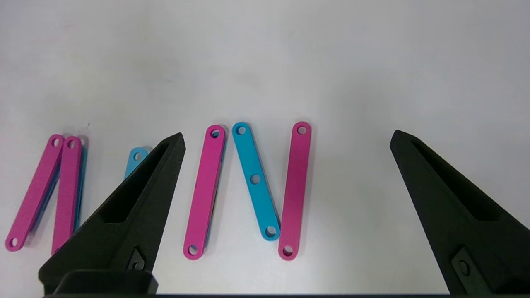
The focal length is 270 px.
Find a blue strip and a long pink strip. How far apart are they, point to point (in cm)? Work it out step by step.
Blue strip: pixel (243, 139), depth ≈ 26.3 cm
Long pink strip: pixel (71, 158), depth ≈ 28.5 cm
Offset in the image plane ≈ 18.7 cm
Depth offset = 28.5 − 26.3 = 2.2 cm
Straight-line distance = √(offset in the image plane² + depth offset²) = √(18.7² + 2.2²) = 18.8 cm
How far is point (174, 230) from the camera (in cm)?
26.5
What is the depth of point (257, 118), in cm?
27.1
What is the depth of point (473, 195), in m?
0.086
